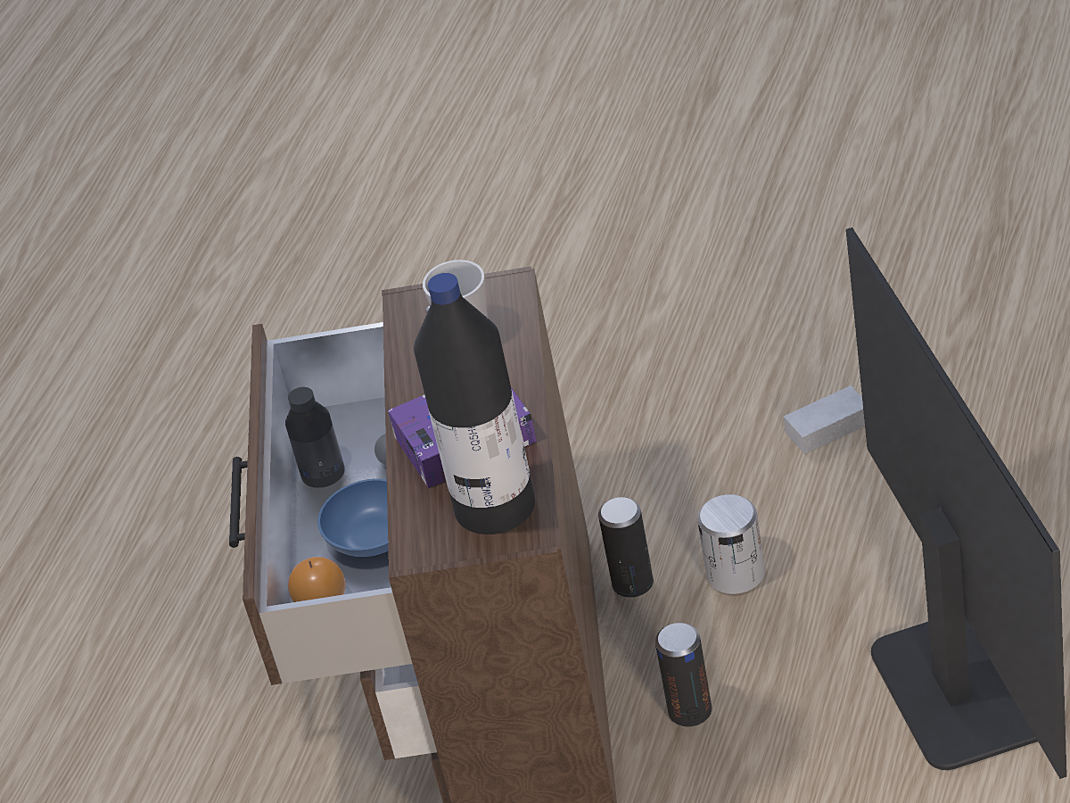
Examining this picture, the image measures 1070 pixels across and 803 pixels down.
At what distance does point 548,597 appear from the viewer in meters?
2.74

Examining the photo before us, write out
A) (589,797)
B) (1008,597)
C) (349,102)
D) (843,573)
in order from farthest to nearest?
(349,102), (843,573), (589,797), (1008,597)

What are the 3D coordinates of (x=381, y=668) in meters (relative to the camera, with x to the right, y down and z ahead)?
(-0.171, 0.296, 2.871)

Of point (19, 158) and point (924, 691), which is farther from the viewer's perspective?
point (19, 158)

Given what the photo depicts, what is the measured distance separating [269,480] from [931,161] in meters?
1.35

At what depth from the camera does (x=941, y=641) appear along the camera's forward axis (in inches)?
117.64

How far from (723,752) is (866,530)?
0.40 meters

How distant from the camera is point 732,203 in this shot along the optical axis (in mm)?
3825

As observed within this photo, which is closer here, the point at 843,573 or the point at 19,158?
the point at 843,573

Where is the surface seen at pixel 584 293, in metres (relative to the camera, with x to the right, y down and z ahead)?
(0.071, -0.156, 3.726)

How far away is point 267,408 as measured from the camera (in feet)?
9.84

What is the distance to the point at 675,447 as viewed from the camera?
345.7 cm

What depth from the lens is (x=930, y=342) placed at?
3.53m

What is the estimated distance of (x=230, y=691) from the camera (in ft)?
10.68

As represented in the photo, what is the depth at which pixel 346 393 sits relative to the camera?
3.14m

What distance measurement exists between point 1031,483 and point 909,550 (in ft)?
0.63

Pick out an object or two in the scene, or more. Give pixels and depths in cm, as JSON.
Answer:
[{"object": "bottle", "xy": [473, 412], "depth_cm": 261.8}, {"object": "bowl", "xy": [357, 518], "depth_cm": 299.2}]

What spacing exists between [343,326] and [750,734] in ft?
3.29
